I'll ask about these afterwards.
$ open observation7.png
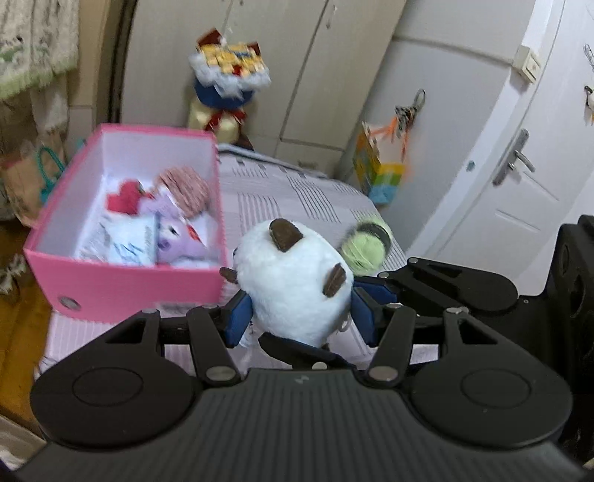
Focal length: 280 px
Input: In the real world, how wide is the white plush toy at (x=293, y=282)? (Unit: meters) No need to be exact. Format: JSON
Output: {"result_m": 0.08}
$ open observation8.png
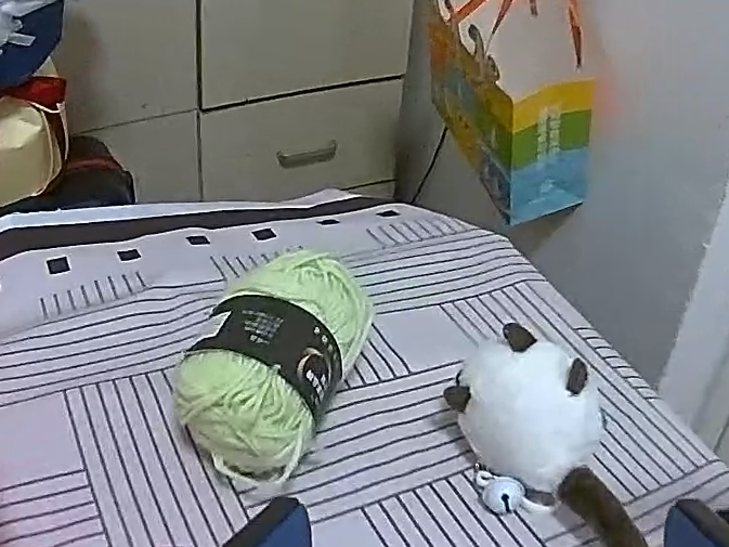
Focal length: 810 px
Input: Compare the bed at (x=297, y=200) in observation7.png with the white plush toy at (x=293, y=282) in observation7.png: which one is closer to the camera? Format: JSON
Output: {"result": "white plush toy"}
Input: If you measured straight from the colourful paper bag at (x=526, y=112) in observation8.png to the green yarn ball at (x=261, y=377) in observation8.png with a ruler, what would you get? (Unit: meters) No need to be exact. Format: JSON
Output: {"result_m": 0.54}
